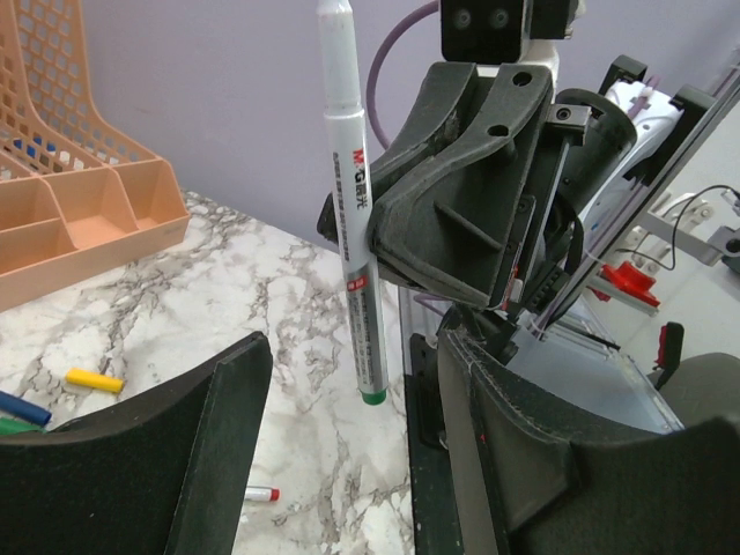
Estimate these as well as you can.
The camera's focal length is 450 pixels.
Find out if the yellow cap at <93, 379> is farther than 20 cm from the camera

yes

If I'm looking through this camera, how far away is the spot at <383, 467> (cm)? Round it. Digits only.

45

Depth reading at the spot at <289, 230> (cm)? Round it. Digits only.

79

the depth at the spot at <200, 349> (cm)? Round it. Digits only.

46

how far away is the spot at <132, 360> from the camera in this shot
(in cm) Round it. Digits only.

42

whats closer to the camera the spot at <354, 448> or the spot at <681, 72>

spot at <354, 448>

